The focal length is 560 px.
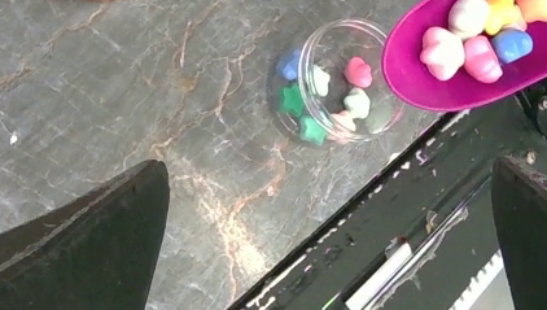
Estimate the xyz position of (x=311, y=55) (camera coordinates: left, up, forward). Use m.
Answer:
(-0.026, 0.066, 0.366)

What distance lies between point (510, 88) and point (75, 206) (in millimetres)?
198

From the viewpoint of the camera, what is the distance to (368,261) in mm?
421

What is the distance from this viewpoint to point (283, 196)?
39.9 cm

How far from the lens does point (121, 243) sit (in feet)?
0.399

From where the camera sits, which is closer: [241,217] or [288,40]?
[241,217]

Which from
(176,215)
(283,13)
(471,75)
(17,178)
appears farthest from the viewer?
(283,13)

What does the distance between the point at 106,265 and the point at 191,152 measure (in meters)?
0.263

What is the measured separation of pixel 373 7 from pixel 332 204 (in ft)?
0.543

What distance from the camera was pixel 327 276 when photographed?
0.406 metres

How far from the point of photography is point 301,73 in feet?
1.215

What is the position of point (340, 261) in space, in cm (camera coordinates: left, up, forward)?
(-5.0, -7.6, 41.2)

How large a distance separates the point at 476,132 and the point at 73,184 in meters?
0.324

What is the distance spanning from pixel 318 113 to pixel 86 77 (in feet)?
0.496

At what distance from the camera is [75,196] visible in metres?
0.346

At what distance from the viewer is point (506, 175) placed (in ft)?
0.431

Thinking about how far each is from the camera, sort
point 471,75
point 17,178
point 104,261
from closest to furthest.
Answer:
point 104,261
point 471,75
point 17,178

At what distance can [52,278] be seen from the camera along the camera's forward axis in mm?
94

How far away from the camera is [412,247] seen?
17.22 inches

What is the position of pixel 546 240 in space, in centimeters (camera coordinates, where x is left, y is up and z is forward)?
(-5.3, -1.7, 10.6)

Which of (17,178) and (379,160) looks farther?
(379,160)

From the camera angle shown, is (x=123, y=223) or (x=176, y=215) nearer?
(x=123, y=223)

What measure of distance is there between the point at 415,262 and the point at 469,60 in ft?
0.755
